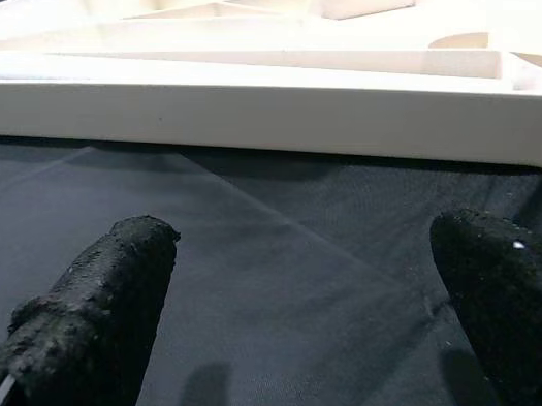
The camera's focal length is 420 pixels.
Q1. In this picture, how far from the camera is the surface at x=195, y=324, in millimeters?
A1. 142mm

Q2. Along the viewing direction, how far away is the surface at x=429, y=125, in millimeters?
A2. 172mm

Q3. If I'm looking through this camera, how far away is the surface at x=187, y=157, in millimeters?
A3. 215mm

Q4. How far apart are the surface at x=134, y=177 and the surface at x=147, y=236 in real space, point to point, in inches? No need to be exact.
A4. 5in

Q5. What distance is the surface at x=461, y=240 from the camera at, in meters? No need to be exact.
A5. 0.09m

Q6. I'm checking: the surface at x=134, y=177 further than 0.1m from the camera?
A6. yes

